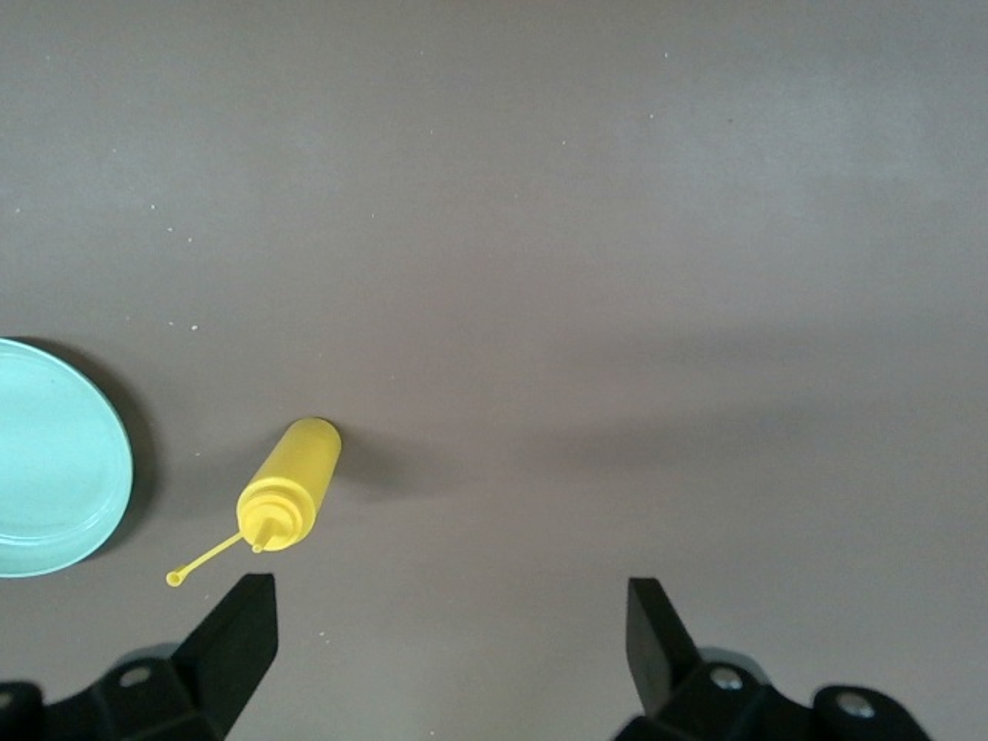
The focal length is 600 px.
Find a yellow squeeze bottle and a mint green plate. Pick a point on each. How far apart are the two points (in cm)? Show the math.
Yellow squeeze bottle: pixel (280, 502), depth ≈ 36.1 cm
Mint green plate: pixel (67, 466), depth ≈ 48.8 cm
Offset in the image plane ≈ 22.3 cm
Depth offset = 48.8 - 36.1 = 12.7 cm
Total distance = sqrt(offset in the image plane^2 + depth offset^2) = sqrt(22.3^2 + 12.7^2) = 25.7 cm
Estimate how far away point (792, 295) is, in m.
0.512
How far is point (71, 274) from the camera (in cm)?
46.1
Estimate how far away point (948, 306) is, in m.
0.526
